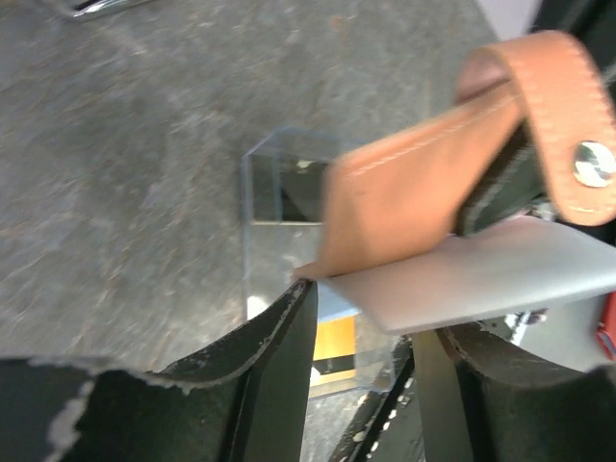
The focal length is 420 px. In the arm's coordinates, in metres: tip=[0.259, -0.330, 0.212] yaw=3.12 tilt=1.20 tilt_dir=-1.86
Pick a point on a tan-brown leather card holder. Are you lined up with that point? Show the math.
Tan-brown leather card holder: pixel (399, 183)
Where the gripper would land, going straight down: (208, 309)
Offset right in the picture ≈ -0.018 m, after correcting for the viewing angle (in raw pixels, the point is right of the landing spot)
Offset up in the picture ≈ 0.022 m
Picture right, in the arm's axes = (cos(yaw), sin(yaw)) = (cos(3.12), sin(3.12)) = (-1.000, 0.022)
Picture up, in the arm's axes = (-sin(yaw), cos(yaw)) = (-0.022, -1.000)
Move = offset right × picture right + offset up × picture up = -0.018 × (-1.000, 0.022) + 0.022 × (-0.022, -1.000) = (0.018, -0.022) m
New position = tip + move = (0.259, -0.330) + (0.018, -0.022) = (0.277, -0.352) m
Length of the move = √(0.018² + (-0.022)²) = 0.028 m
Lined up (within 0.02 m)? 0.028 ≥ 0.02, so no
